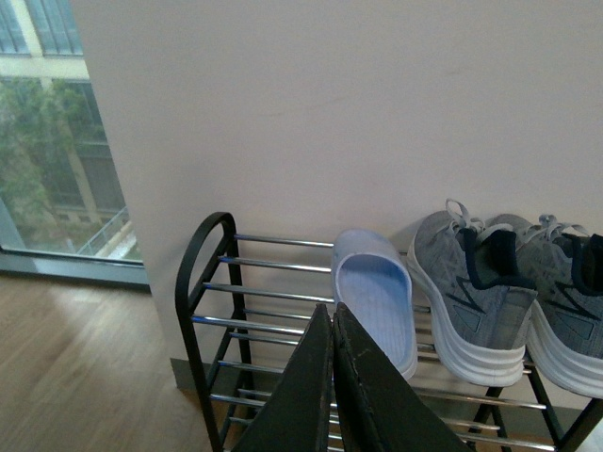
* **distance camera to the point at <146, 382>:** 96.8cm.
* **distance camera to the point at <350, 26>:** 41.9cm.
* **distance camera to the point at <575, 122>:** 43.9cm.
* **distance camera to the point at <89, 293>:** 125.6cm.
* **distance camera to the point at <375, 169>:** 50.4cm.
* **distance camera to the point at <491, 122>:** 45.2cm.
